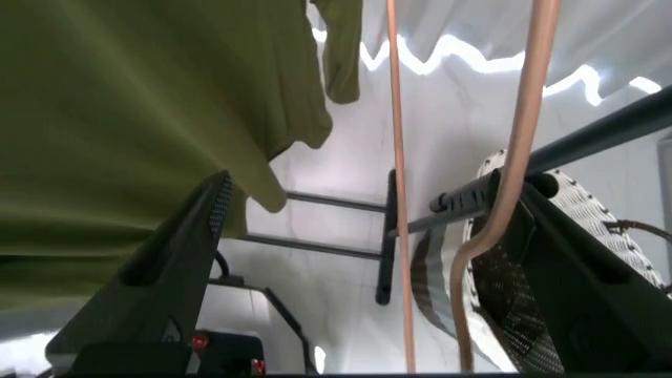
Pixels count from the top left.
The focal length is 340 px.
The estimated depth of pixel (318, 189) from the camera is 107 centimeters.
Seen from the camera, pixel (513, 51) lies at a depth of 113 centimeters.
Between pixel (306, 315) and pixel (433, 285), the one closer to the camera is pixel (433, 285).
